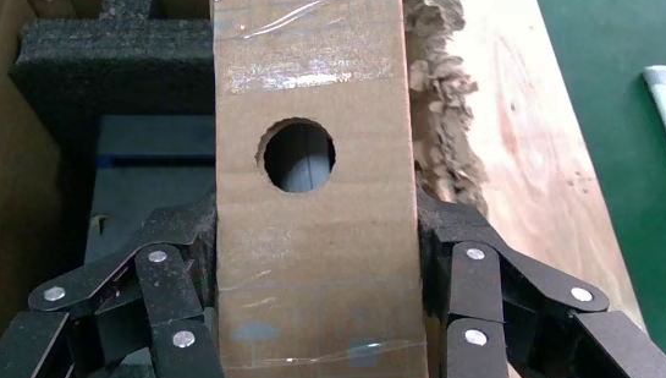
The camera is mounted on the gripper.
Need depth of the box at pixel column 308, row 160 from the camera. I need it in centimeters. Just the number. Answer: 14.2
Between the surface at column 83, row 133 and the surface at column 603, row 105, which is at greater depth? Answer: surface at column 603, row 105
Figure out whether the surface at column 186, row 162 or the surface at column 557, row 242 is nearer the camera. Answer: surface at column 186, row 162
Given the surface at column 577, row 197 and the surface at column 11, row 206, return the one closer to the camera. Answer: surface at column 11, row 206
